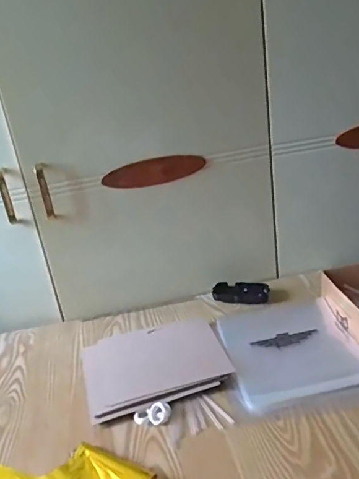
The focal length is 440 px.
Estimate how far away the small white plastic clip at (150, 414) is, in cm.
60.6
